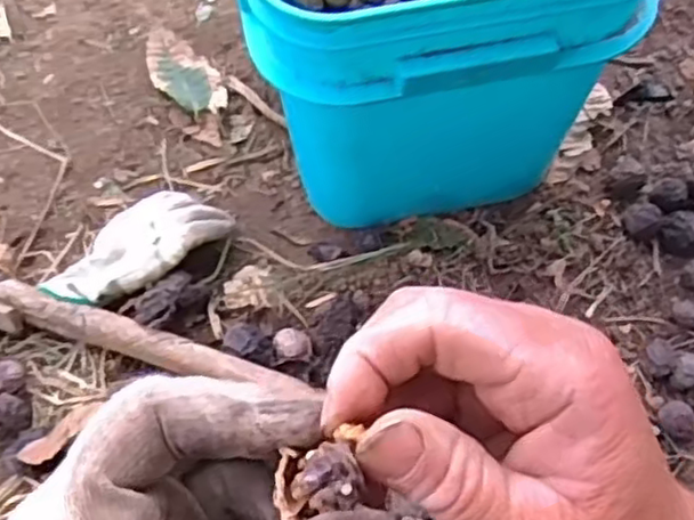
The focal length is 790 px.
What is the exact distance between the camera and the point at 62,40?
100.4 cm

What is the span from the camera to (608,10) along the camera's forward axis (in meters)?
0.57

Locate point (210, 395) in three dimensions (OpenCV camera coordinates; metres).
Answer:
(-0.036, 0.036, 0.209)

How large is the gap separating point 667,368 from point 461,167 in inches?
10.99

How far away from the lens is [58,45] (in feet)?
3.29

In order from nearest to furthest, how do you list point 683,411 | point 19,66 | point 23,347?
point 683,411, point 23,347, point 19,66

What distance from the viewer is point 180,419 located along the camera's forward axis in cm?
20.4

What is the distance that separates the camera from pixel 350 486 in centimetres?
19.5

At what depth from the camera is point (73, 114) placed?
0.92 m

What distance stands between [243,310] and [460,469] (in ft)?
2.01

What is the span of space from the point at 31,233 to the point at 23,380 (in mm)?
171

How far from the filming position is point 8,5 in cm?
104.3

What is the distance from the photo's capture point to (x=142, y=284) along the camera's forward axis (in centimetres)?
77.1

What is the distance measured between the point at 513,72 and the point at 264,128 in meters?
0.39

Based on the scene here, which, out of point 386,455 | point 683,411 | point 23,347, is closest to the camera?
point 386,455

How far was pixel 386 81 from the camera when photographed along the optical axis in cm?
58.2

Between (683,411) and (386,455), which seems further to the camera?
(683,411)

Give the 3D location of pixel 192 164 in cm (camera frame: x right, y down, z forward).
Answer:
(-17.5, -10.8, 89.7)

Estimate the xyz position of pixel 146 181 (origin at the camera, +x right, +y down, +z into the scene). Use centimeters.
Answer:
(-22.3, -8.7, 88.6)

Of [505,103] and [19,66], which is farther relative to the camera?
[19,66]

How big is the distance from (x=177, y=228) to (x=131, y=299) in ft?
0.27

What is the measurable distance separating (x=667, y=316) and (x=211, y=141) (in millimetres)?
529

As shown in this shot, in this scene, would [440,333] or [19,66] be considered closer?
[440,333]
